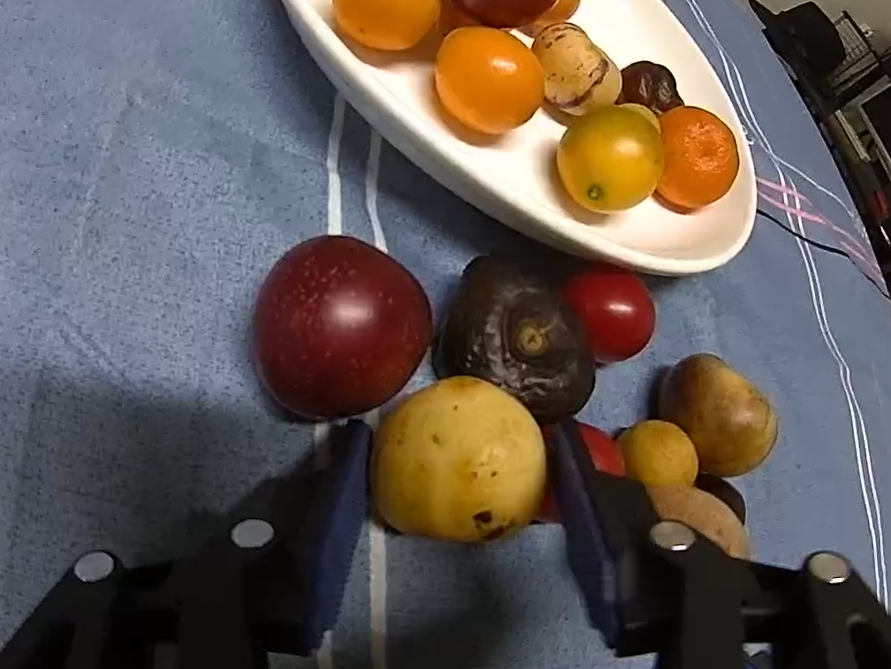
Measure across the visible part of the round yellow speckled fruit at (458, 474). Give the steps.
Real span: about 3.4 cm
Endpoints: (458, 376), (458, 542)
Apparent span = 542 - 376 = 166 px
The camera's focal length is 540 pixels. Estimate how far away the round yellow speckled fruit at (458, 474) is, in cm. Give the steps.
Distance from the camera = focal length * real span / apparent span = 540 * 3.4 / 166 = 11.1 cm
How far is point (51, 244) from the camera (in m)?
0.102
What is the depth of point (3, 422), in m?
0.082
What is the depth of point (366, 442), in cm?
11.1
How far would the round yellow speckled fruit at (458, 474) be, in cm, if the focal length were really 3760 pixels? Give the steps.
Distance from the camera = focal length * real span / apparent span = 3760 * 3.4 / 166 = 77.0 cm
